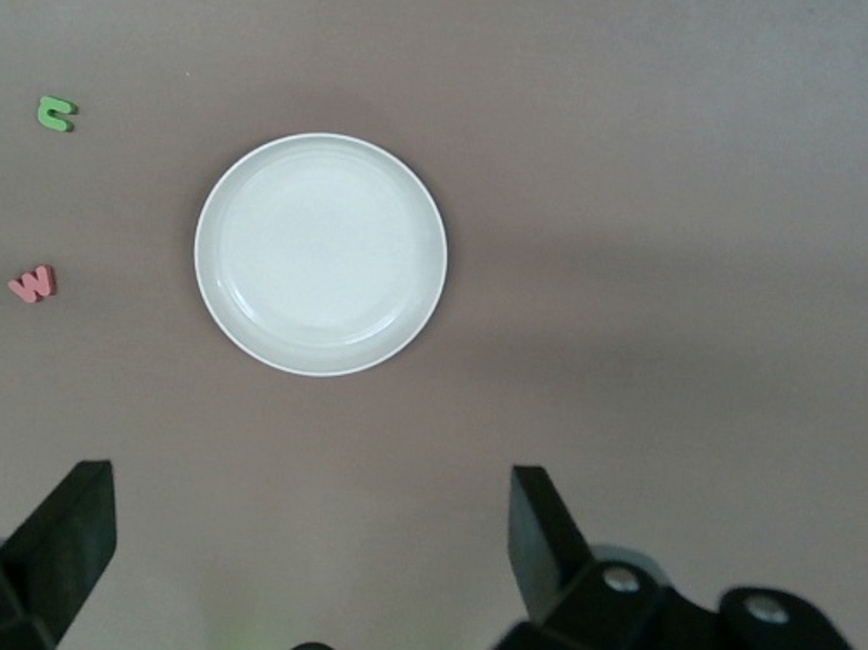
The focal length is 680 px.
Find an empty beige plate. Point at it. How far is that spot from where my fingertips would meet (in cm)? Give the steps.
Where the fingertips would meet: pixel (318, 480), depth ≈ 16.4 cm
Empty beige plate: pixel (322, 254), depth ≈ 54.6 cm
Forward = object depth − fingertip depth = 54.6 − 16.4 = 38.2 cm
Right of the fingertips ≈ -2.2 cm
Down from the fingertips ≈ -4.4 cm
Total distance = √(forward² + right² + down²) = √(38.2² + (-2.2)² + (-4.4)²) = 38.5 cm
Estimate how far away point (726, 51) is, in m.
0.51
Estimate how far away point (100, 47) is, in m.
0.52
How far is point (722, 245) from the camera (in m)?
0.55
